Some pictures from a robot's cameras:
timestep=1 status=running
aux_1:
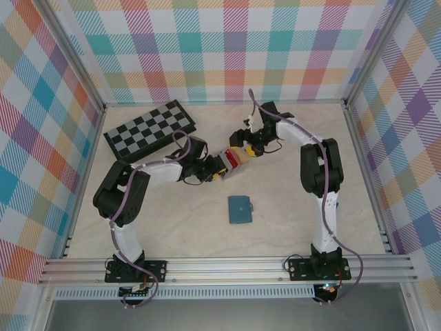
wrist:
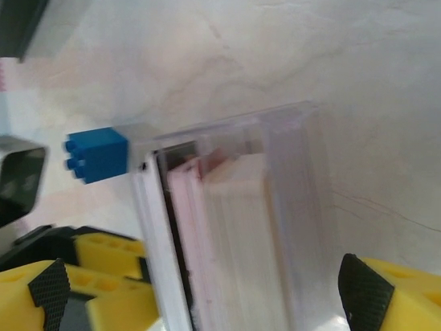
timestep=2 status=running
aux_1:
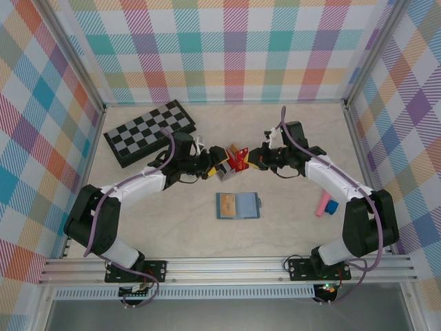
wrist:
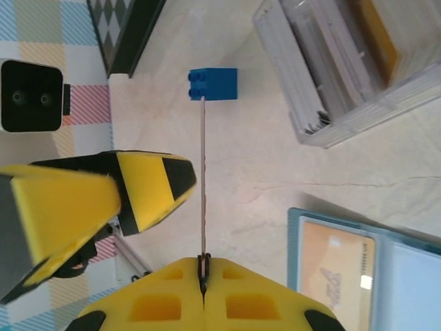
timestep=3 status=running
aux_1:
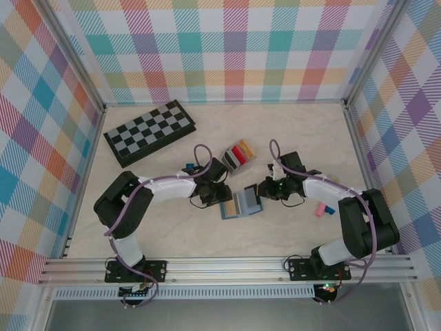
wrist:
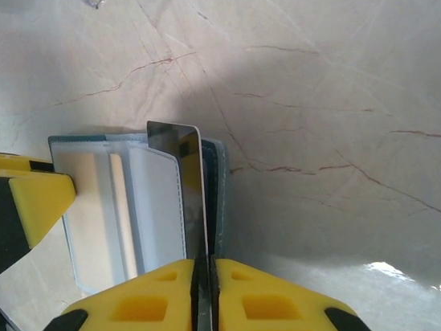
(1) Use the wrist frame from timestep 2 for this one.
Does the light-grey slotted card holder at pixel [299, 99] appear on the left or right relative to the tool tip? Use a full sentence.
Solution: With the gripper as reference, the light-grey slotted card holder at pixel [299, 99] sits to the right.
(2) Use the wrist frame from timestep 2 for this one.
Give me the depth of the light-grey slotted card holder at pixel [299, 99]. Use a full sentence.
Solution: Measured from the camera, the light-grey slotted card holder at pixel [299, 99] is 7.6 inches away.
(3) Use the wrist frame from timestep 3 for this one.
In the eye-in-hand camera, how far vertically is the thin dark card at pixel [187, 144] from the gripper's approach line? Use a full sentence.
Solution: Aligning the fingers with the thin dark card at pixel [187, 144], as seen in the wrist camera, takes a vertical move of 1.0 inches up.
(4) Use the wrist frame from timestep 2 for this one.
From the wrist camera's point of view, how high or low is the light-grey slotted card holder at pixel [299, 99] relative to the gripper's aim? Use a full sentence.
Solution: For the arm to point straight at the light-grey slotted card holder at pixel [299, 99], its up/down shift in the gripper's own frame is 0.7 inches up.
